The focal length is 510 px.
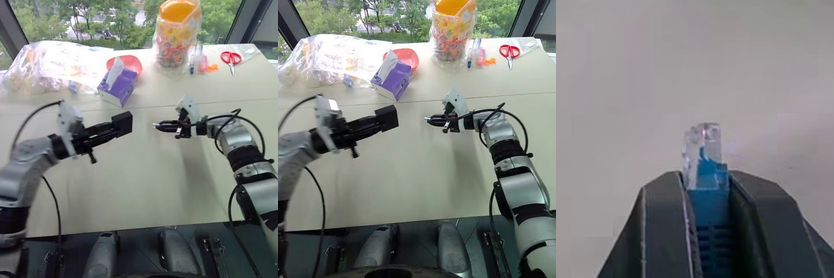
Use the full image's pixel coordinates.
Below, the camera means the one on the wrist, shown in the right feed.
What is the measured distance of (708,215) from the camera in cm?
8.2

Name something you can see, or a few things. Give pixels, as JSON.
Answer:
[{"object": "blue Ethernet cable", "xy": [708, 239]}]

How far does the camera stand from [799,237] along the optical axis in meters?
0.070

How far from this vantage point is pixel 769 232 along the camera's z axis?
71mm

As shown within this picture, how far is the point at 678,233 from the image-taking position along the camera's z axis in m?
0.071

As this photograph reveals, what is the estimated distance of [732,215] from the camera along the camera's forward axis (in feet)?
0.266

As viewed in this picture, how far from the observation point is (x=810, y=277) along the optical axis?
2.54 inches

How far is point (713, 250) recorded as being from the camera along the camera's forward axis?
0.079 m
